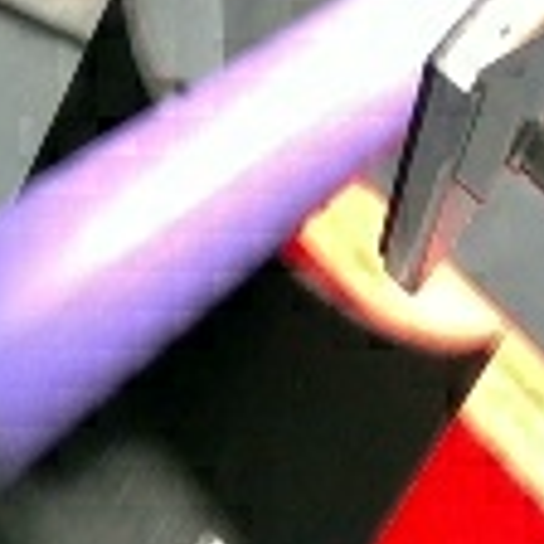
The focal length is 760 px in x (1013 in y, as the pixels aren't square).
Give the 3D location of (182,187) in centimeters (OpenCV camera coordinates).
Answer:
(-1.7, -1.2, 14.4)

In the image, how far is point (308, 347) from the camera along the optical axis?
18.0cm

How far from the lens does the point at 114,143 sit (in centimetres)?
14.5

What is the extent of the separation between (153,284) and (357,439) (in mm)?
62

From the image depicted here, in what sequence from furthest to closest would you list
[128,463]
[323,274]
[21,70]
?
1. [21,70]
2. [323,274]
3. [128,463]

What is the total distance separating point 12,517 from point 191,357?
9.6 cm

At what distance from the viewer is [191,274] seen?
14.4 cm

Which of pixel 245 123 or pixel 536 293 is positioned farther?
pixel 536 293

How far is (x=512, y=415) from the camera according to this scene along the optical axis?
0.880 ft

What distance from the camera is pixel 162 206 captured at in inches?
5.51

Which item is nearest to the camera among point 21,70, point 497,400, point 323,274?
point 323,274

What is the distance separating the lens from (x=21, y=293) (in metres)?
0.121

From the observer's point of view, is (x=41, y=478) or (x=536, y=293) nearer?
(x=41, y=478)

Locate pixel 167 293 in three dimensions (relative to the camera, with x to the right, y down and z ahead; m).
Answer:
(-0.019, 0.003, 0.140)

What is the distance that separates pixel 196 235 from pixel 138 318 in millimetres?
17

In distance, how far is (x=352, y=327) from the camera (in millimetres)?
176

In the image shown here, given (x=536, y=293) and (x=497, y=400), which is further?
(x=536, y=293)

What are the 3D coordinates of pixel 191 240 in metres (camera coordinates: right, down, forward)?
(-0.015, -0.005, 0.143)

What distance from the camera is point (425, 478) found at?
236 mm

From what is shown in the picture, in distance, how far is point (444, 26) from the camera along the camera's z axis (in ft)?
0.636

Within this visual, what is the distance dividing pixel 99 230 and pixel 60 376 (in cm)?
2.0

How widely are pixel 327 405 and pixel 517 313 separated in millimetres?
431

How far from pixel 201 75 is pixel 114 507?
47.5 cm
